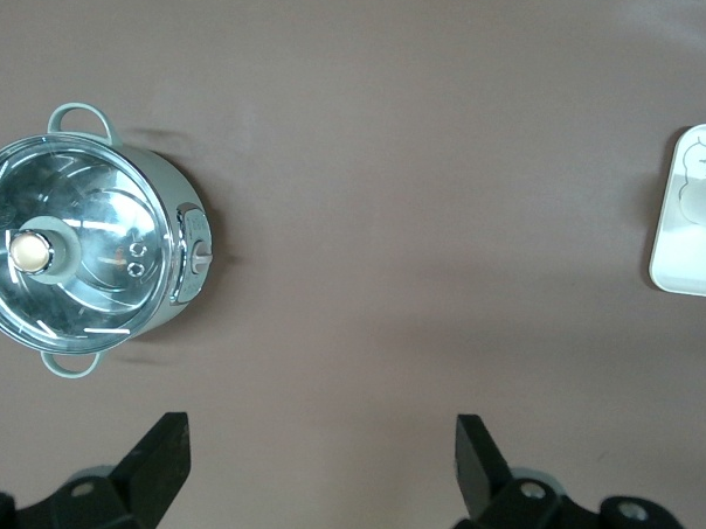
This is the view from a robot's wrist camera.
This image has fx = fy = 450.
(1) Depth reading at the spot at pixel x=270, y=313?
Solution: 63.3 cm
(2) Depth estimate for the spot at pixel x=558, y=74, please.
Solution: 58.6 cm
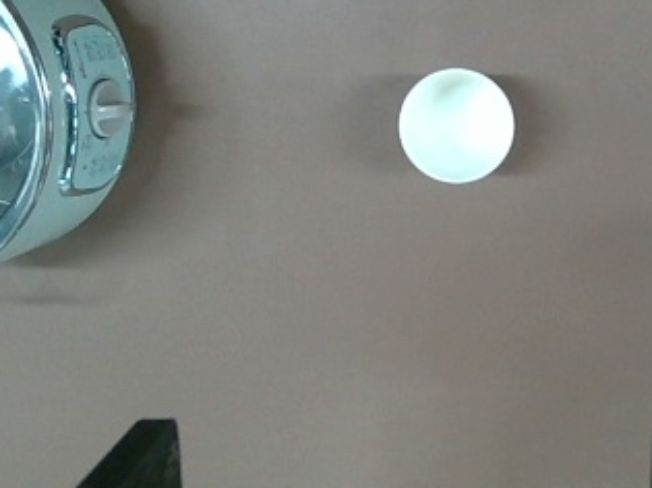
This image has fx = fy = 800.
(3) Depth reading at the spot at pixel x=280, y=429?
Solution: 71.1 cm
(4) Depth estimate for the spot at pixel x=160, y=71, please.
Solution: 64.7 cm
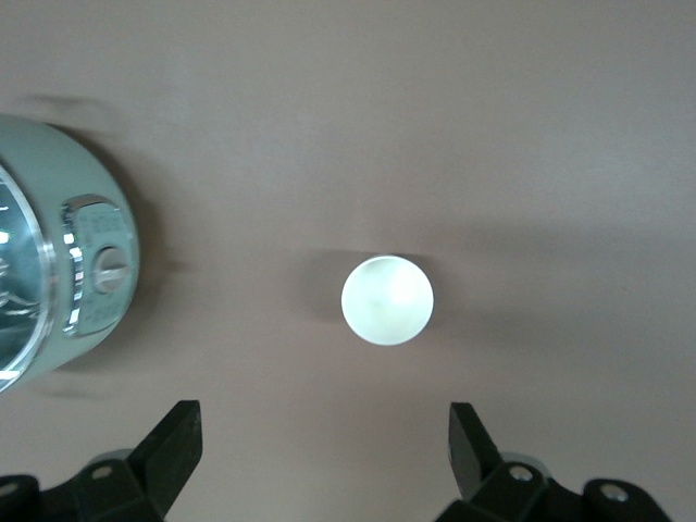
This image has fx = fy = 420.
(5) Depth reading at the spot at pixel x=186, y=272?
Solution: 44.6 cm
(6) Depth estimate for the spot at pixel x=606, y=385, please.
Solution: 44.7 cm
